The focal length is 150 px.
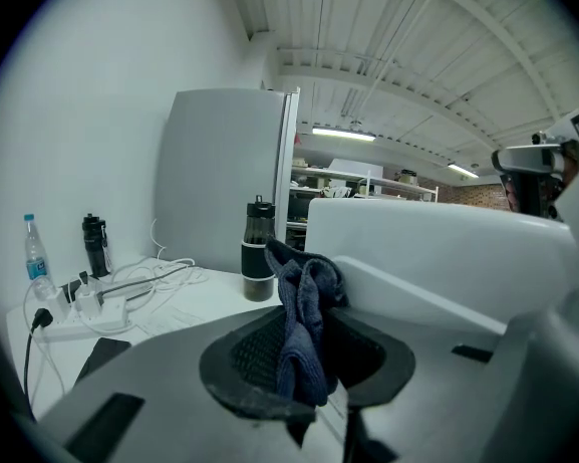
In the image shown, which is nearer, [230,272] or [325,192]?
[230,272]

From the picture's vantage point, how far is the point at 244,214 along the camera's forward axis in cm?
56.8

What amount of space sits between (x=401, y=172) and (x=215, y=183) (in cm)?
396.3

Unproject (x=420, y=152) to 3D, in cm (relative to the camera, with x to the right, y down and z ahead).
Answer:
(321.4, -200.8, 273.5)

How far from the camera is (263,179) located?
0.55 m

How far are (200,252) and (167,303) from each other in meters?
0.29

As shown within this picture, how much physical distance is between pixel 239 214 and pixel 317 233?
47.8cm

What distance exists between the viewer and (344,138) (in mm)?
3172

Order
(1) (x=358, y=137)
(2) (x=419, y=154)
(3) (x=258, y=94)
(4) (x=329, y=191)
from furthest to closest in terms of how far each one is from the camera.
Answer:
(2) (x=419, y=154) > (1) (x=358, y=137) > (4) (x=329, y=191) > (3) (x=258, y=94)

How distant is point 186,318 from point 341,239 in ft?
1.19

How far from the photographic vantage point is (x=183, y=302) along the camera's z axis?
324 millimetres

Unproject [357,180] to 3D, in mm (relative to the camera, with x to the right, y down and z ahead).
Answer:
(1552, -1189, 3189)

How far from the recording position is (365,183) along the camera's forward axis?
3092 millimetres

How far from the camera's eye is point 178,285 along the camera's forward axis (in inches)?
15.35

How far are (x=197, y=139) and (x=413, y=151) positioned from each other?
436.6cm

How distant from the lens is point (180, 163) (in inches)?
20.20

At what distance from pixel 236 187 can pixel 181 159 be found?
0.871 ft

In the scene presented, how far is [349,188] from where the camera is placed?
1300mm

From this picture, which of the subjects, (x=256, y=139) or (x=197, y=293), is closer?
(x=197, y=293)

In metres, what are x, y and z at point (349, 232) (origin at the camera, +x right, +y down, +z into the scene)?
(0.048, 0.001, 0.117)

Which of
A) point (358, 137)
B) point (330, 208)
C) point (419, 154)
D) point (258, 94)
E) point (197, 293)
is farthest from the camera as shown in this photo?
point (419, 154)

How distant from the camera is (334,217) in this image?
0.13 m

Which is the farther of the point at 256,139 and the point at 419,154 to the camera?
the point at 419,154
